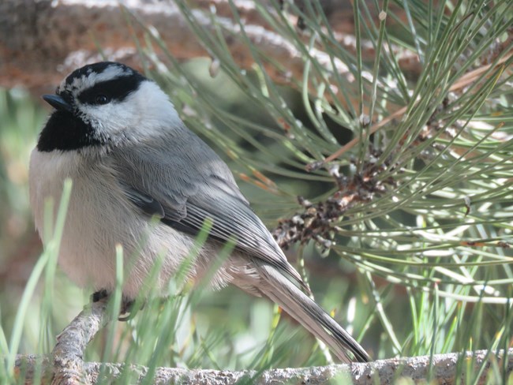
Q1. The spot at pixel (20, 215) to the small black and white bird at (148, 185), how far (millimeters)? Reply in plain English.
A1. 80 millimeters or so.

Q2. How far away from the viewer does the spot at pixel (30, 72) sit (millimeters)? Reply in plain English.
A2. That's 313 millimeters.

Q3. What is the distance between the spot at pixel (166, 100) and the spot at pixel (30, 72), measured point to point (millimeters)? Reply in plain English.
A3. That's roughly 46 millimeters.

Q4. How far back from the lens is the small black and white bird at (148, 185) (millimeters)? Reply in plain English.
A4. It's roughly 284 millimeters from the lens.

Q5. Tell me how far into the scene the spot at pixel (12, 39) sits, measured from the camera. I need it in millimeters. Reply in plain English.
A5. Close to 306 millimeters.

